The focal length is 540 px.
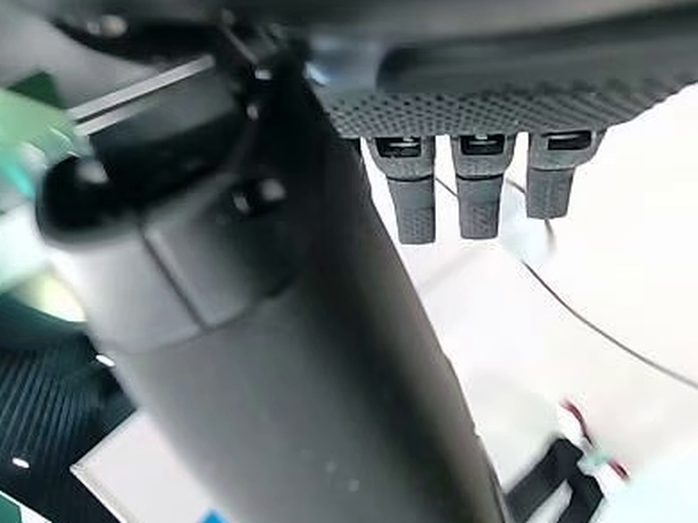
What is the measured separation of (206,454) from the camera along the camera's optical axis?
6.4 centimetres

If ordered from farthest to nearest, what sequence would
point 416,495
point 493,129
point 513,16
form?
point 493,129 > point 416,495 > point 513,16

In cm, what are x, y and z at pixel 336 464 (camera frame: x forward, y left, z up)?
(6.4, 0.1, -2.4)

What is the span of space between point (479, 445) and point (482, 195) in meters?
0.10

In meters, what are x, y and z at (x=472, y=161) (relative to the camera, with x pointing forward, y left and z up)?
(0.147, -0.034, 0.028)

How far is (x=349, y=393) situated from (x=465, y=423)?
25 mm

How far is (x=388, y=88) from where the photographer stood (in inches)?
2.69

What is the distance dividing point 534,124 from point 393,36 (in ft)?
0.15

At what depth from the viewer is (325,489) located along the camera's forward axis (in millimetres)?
65

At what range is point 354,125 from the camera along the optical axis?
9.7 cm

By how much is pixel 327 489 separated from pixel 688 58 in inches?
2.45

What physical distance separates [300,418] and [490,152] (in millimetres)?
103

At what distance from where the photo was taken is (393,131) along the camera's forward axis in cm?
10.0

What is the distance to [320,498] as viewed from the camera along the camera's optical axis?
0.07 m

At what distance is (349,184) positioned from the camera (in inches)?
2.49

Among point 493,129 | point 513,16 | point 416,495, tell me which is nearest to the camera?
point 513,16

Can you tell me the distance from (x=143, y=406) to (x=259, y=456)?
15 millimetres

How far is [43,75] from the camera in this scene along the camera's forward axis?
0.183 ft

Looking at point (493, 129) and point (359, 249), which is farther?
point (493, 129)

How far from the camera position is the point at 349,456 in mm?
64

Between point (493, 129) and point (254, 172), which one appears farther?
point (493, 129)

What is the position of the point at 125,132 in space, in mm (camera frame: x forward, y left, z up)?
(56, 21, 12)

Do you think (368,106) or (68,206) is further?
(368,106)
